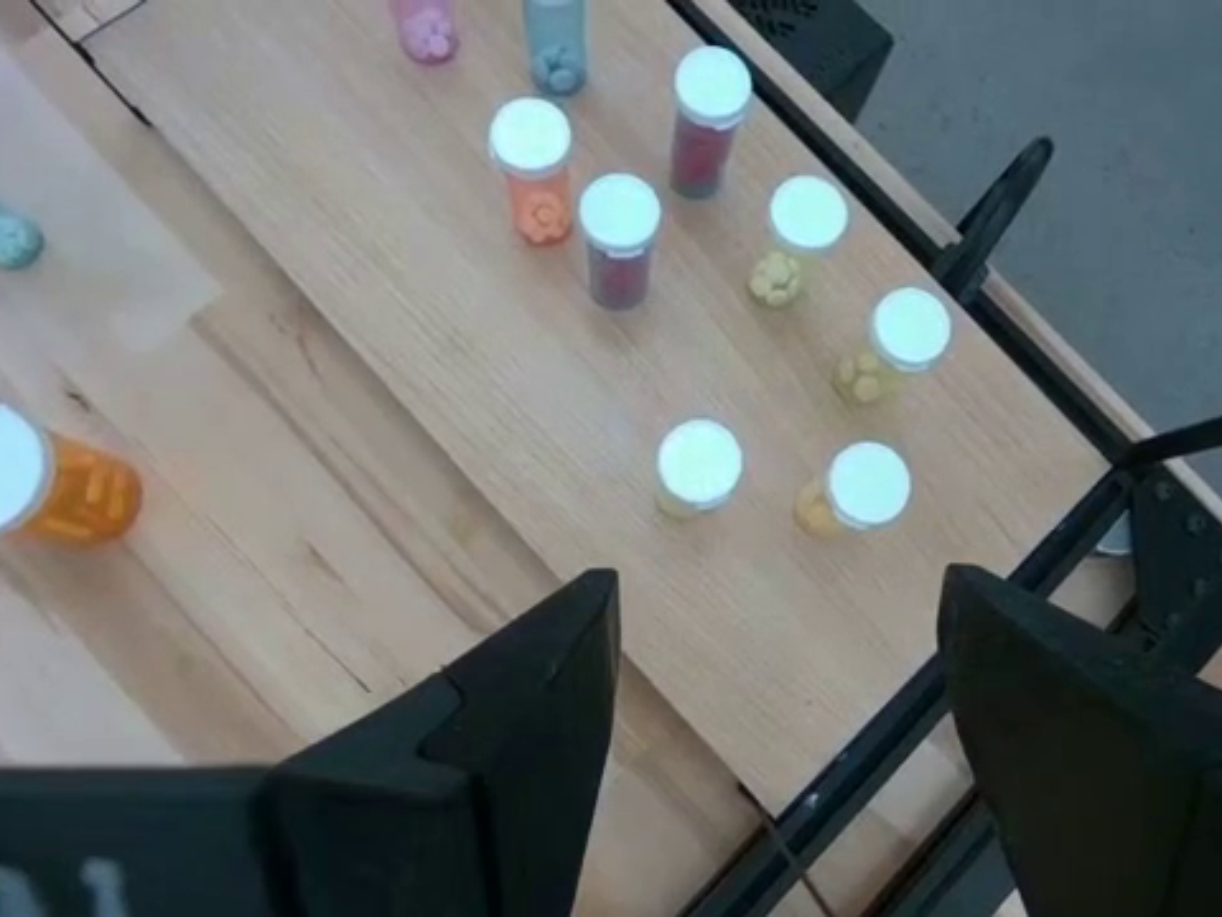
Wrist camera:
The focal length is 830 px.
For horizontal centring in the image, the pink bottle @ (421,42) has to move to the right.
To get to the spot where the pink bottle @ (421,42) is, the small medicine bottle @ (528,126) should go, by the camera's axes, 5.5 cm to the left, 5.7 cm up and 5.6 cm forward.
